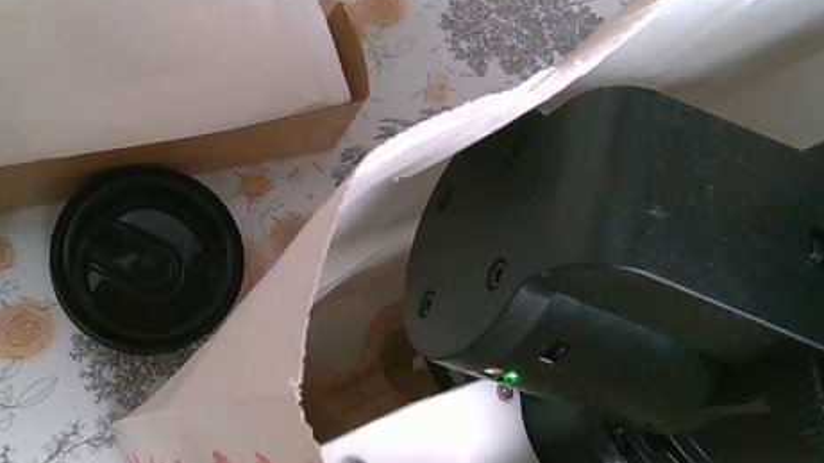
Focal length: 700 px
What's the distance to the black lid located at x=147, y=254 from the camera position, in millimetres? Leave out the unit.
344
Looking at the black lid located at x=147, y=254, how wide is it, in millimetres? Leave out the unit.
89
